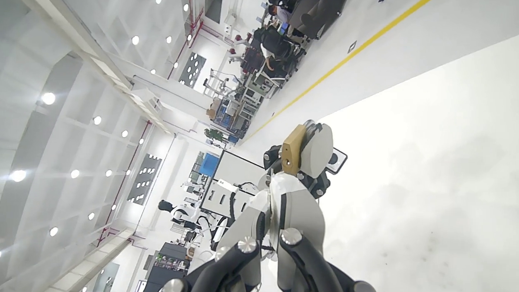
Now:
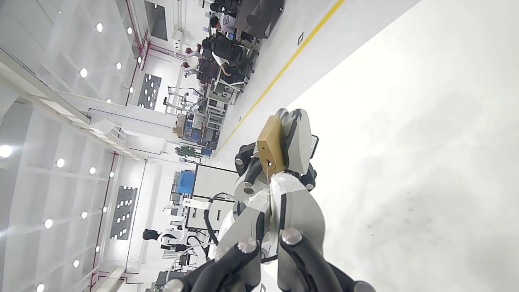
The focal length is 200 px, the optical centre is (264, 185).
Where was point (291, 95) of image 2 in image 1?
[329, 103]
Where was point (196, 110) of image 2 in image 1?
[233, 97]
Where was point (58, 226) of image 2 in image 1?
[83, 178]
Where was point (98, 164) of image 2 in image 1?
[131, 129]
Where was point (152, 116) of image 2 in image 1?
[189, 94]
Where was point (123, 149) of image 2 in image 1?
[157, 120]
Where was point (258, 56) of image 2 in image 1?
[304, 55]
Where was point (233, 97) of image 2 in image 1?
[271, 92]
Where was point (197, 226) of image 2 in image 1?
[210, 209]
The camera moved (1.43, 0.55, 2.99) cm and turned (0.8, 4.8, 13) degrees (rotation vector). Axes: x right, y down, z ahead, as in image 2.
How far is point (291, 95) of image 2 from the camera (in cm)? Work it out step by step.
Match in image 1: (329, 103)
Lens distortion: small
Without the rotation = (329, 103) rotated by (-0.8, -4.8, -13) degrees = (292, 97)
Shift in y = 97 - 95 = 2 px, too small to triangulate
Depth ≈ 241.1 cm
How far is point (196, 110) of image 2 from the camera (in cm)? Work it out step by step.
Match in image 1: (233, 97)
Lens distortion: small
Without the rotation = (233, 97) rotated by (-0.8, -4.8, -13) degrees = (197, 110)
Shift in x = 197 - 196 = 1 px, too small to triangulate
Depth ≈ 570.4 cm
